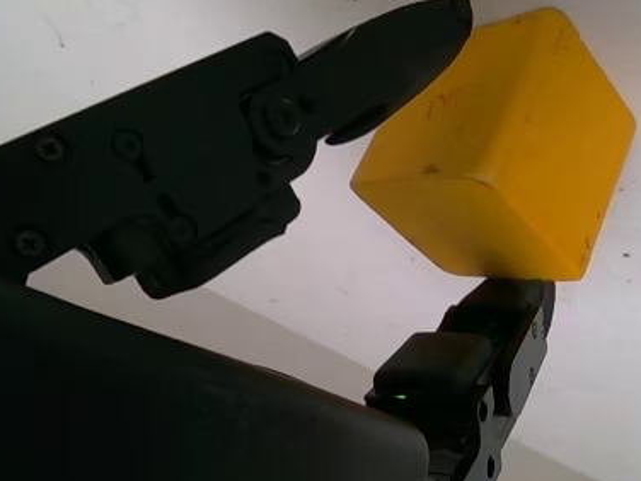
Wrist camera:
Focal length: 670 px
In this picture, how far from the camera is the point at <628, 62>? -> 0.153 m
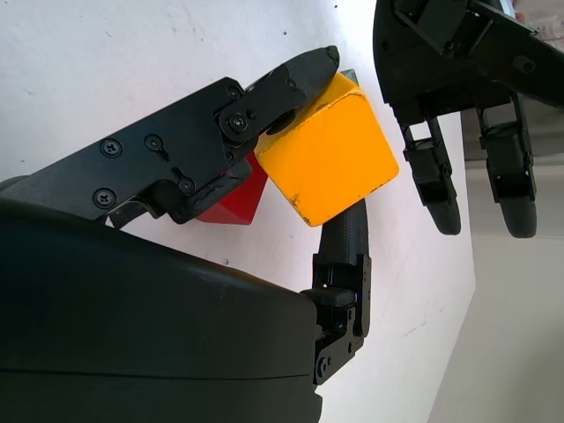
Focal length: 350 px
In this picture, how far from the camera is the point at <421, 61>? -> 0.216 m
